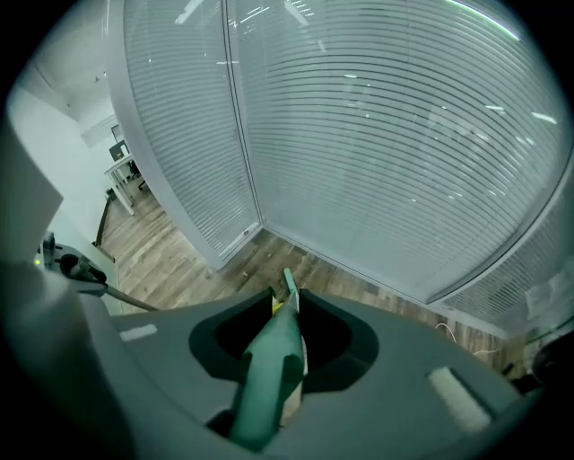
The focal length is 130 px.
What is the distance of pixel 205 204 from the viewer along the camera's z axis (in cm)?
61.1

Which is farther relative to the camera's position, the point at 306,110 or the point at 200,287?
the point at 200,287

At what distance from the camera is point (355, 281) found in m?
0.72

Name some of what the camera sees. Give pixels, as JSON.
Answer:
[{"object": "broom handle", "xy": [267, 382]}]

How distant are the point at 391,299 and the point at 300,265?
0.59 m

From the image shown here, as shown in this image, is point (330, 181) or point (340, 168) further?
point (330, 181)

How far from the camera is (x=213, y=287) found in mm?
729

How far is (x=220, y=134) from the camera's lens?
50.5 cm

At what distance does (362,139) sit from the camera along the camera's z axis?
346 millimetres

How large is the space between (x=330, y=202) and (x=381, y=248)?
0.33 meters

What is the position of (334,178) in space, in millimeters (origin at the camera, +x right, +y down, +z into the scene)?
(183, -184, 493)

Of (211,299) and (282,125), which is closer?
(282,125)

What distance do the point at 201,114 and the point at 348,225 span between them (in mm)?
785

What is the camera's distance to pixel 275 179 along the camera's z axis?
67.8 cm

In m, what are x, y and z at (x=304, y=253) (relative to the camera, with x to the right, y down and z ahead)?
(0.117, 0.181, 0.874)

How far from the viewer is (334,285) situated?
0.72 metres

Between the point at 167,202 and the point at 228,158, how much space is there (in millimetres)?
348

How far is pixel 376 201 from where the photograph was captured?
0.45 metres
